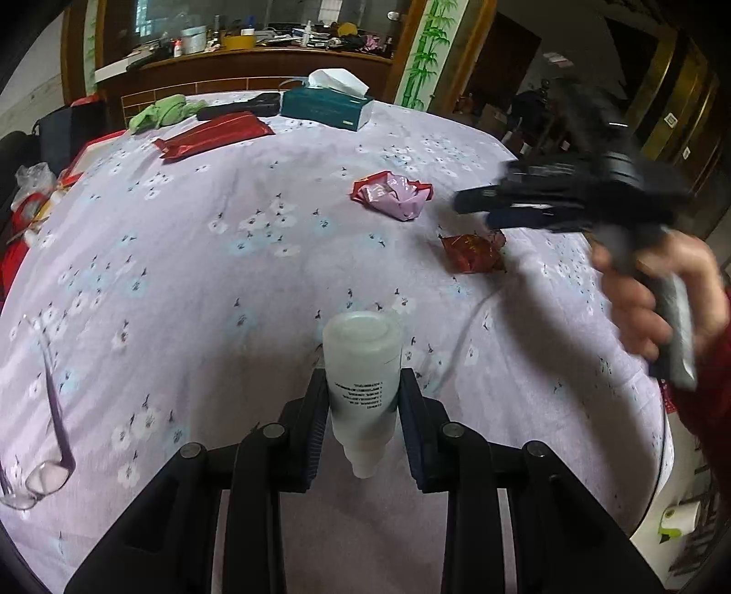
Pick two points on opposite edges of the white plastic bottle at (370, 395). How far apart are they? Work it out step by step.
Physical span ≈ 2.6 cm
Edge pixels: (329, 395), (396, 395)
Span in pixels = 396 - 329 = 67 px
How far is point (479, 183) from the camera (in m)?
0.40
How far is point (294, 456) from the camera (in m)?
0.07
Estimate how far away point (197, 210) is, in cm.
23.4
